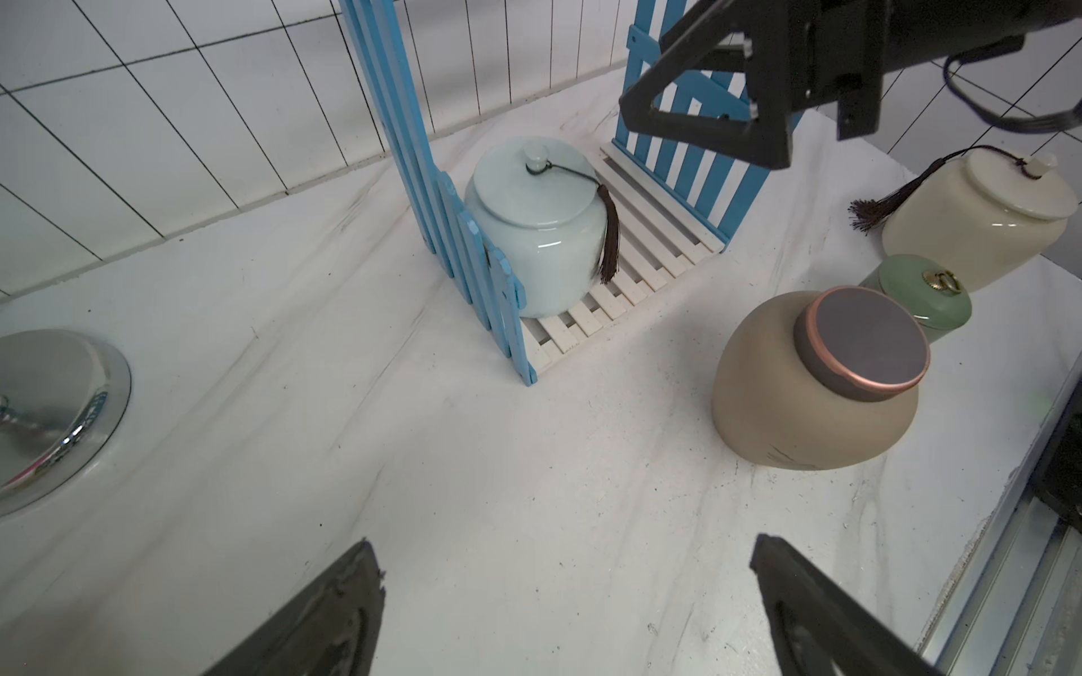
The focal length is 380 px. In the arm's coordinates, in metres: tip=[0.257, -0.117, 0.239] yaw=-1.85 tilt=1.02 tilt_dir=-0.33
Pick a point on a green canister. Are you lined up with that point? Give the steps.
Green canister: at (907, 278)
Spot straight below the gripper: (534, 575)
Error right in the picture ≈ 0.327 m
Error up in the picture ≈ 0.216 m
Picture right, in the arm's axes = (cos(yaw), sin(yaw)) = (cos(-1.85), sin(-1.85)) = (-0.276, -0.961)
Picture up, in the arm's axes = (-sin(yaw), cos(yaw)) = (0.961, -0.276)
Move = error right × picture right + error up × picture up = 0.327 × (-0.276, -0.961) + 0.216 × (0.961, -0.276) = (0.117, -0.374) m
New position = tip + move = (0.257, -0.117) + (0.117, -0.374) = (0.374, -0.491) m
Distance to move = √(0.117² + (-0.374)²) = 0.392 m
Lined up (within 0.02 m)? 0.392 ≥ 0.02, so no
